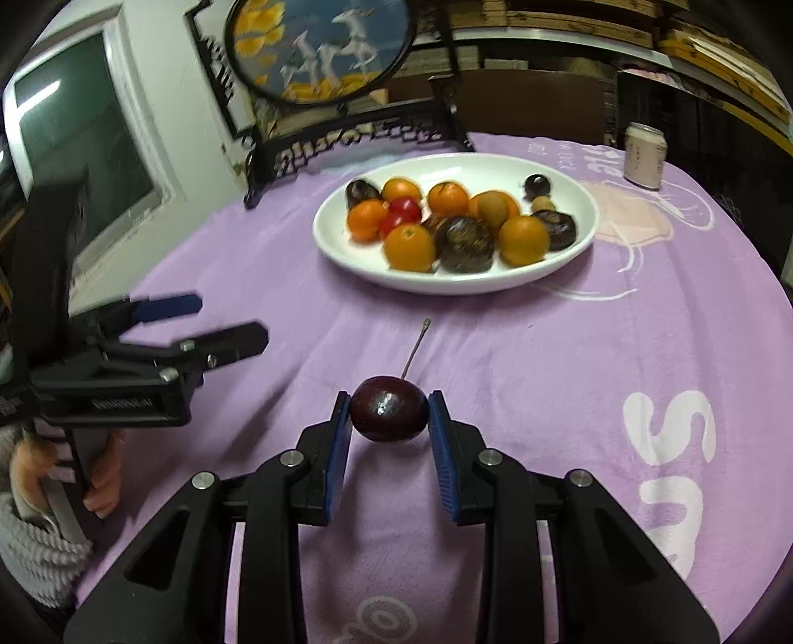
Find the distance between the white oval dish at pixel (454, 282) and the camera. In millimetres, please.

Approx. 167 mm

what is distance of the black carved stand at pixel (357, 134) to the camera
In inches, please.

Approx. 17.5 in

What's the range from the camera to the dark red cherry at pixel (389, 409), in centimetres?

Approx. 10.7 cm

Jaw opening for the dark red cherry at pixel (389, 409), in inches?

Approx. 1.2 in

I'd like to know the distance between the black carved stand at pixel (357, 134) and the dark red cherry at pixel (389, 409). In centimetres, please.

Approx. 49.3 cm

